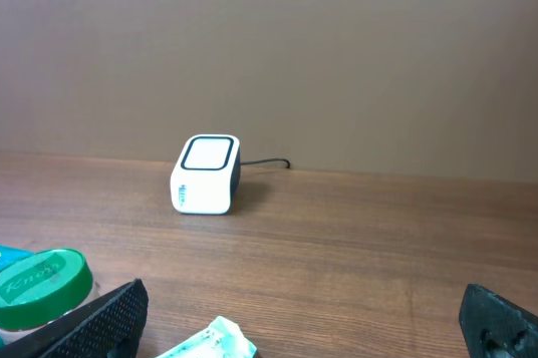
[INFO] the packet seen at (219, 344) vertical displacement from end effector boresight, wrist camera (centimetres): down 16.1
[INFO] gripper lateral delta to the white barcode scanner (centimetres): left 14.8
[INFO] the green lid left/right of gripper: left
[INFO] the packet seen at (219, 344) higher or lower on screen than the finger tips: lower
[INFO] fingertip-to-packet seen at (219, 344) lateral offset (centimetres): left 7.0
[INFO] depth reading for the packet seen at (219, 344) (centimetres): 26.4
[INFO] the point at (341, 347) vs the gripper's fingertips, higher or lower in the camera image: lower
